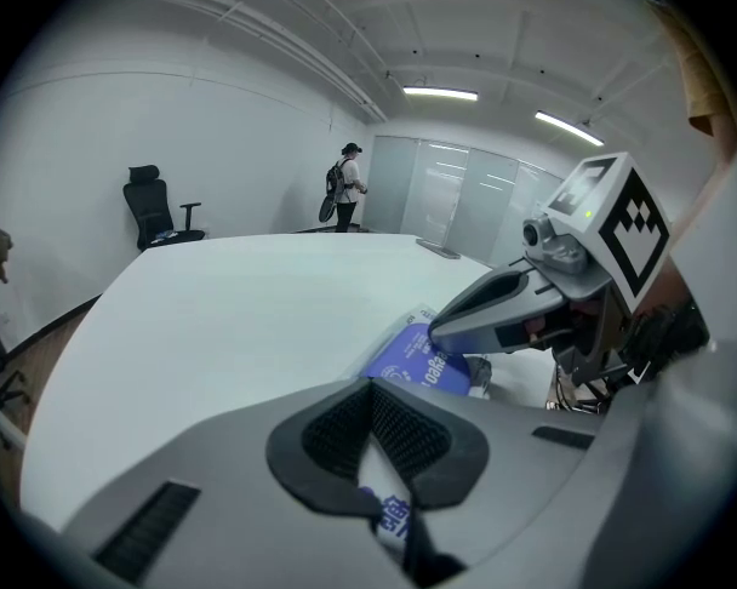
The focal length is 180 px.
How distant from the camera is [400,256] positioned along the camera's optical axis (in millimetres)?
460

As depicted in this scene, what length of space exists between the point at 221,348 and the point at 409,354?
162 mm

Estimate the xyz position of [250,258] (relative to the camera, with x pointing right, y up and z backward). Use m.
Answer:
(-0.221, 0.067, -0.306)

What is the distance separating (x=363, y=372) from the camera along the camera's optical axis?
0.391 feet

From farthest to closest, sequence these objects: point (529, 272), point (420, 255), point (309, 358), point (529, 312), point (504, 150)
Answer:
point (504, 150)
point (420, 255)
point (309, 358)
point (529, 272)
point (529, 312)

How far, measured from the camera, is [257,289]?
226 millimetres

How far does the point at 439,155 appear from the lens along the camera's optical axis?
3.192 meters

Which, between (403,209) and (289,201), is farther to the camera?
(403,209)

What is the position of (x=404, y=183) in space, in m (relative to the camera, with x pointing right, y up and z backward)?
(0.812, 2.524, -3.740)

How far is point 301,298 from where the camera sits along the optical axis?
22.5cm

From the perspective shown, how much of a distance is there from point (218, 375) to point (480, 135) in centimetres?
483.7

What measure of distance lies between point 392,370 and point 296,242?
403 millimetres

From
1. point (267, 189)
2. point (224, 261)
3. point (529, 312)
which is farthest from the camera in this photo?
point (267, 189)

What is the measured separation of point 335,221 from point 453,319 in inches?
167.78

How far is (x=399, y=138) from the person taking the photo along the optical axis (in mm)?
3344

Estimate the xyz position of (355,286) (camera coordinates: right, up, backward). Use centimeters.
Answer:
(-1.9, 1.2, -27.8)

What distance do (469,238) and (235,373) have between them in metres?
4.397

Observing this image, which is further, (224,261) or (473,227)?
(473,227)

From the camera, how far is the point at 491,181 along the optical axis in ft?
9.748

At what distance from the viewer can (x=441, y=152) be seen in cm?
314.1

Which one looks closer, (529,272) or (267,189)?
(529,272)

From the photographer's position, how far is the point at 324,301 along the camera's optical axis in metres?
0.230

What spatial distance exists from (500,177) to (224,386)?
181.99 inches
